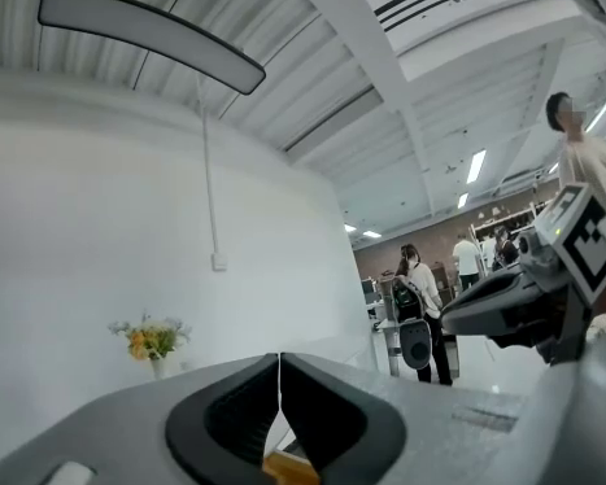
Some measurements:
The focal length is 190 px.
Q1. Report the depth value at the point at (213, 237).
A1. 108.1 centimeters

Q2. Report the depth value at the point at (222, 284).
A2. 102.1 centimeters

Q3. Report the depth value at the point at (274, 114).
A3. 164.0 centimeters

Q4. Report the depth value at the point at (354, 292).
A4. 237.3 centimeters

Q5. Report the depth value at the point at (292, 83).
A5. 137.3 centimeters

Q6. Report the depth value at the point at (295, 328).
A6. 135.1 centimeters

